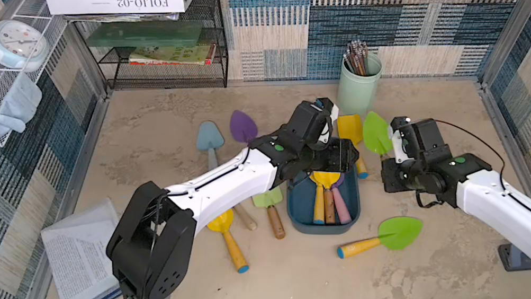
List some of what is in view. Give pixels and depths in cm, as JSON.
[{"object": "colored pencils bundle", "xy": [356, 54], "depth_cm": 105.2}, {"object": "mint green pencil cup", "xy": [358, 94], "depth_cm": 109.1}, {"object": "green trowel yellow handle", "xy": [396, 233], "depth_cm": 92.8}, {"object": "black wire shelf rack", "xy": [188, 50], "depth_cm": 103.8}, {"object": "colourful book on shelf", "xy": [190, 54], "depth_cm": 102.6}, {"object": "green book on shelf", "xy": [105, 35], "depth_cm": 100.7}]
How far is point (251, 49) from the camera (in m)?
1.174
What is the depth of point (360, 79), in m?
1.051
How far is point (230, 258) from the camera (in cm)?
87.6
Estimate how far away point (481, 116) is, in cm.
115.0
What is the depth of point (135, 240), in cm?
51.6
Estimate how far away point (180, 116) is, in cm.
115.5
